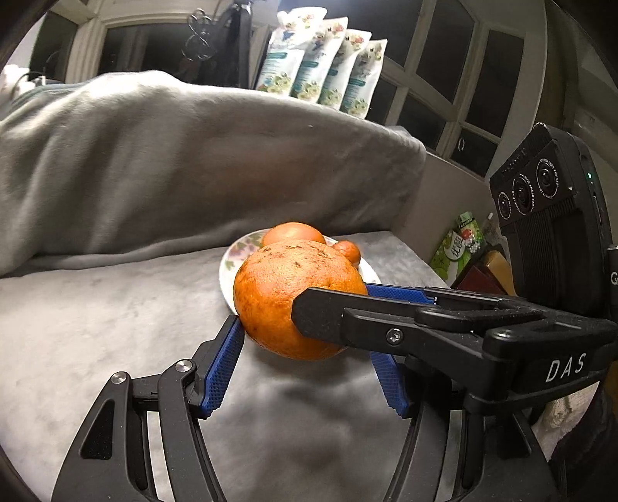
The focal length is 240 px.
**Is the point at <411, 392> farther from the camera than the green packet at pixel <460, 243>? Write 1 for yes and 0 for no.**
0

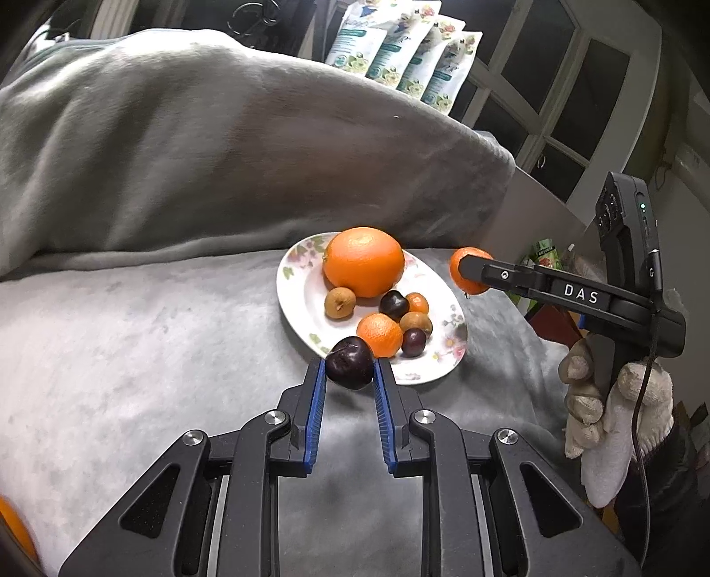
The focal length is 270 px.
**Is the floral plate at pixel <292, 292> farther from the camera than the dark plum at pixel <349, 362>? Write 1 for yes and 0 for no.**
1

